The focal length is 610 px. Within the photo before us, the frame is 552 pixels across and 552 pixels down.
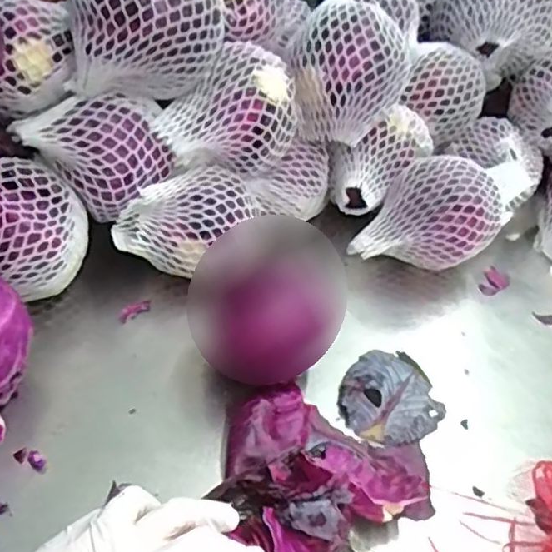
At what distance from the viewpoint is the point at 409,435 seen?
0.535 meters

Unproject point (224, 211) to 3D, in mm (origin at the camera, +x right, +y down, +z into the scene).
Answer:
(-52, -61, 600)

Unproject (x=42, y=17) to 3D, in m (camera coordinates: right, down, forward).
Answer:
(-0.211, -0.230, 0.560)

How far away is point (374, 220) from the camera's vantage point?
0.715m

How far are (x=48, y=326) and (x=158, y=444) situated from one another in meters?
0.190

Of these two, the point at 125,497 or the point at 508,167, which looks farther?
the point at 508,167

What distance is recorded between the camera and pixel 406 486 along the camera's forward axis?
0.483 meters

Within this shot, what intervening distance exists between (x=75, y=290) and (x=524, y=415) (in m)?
0.456

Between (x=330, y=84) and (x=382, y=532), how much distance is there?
0.434 metres

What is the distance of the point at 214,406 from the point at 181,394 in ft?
0.104

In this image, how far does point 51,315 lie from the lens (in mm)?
599

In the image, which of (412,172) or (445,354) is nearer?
(445,354)

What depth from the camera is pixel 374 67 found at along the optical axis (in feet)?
2.142

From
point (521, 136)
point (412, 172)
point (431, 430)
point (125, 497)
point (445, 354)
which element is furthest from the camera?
point (521, 136)

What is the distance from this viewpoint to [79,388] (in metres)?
0.524

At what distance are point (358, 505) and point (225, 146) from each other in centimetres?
35.6

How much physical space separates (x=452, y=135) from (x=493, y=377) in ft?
1.070

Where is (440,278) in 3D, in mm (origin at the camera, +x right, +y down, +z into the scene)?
(191, 6, 742)

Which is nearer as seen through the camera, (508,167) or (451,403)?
(451,403)

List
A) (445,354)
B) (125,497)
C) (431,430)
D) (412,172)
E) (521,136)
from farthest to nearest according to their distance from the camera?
(521,136)
(412,172)
(445,354)
(431,430)
(125,497)

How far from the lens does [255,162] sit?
65.2 cm

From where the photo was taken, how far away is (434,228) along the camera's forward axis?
67.3 centimetres

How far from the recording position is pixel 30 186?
52.9 centimetres
